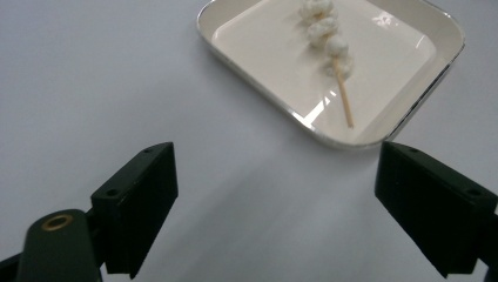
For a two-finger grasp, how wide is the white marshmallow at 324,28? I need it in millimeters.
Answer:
15 millimeters.
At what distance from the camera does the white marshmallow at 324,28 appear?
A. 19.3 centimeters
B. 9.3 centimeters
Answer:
A. 19.3 centimeters
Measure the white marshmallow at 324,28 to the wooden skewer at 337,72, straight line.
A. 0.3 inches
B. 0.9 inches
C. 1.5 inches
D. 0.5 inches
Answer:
C. 1.5 inches
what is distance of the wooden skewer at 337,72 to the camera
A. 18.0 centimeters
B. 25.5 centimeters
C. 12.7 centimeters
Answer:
A. 18.0 centimeters
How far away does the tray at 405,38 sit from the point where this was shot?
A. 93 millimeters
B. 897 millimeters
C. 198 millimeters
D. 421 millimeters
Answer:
C. 198 millimeters
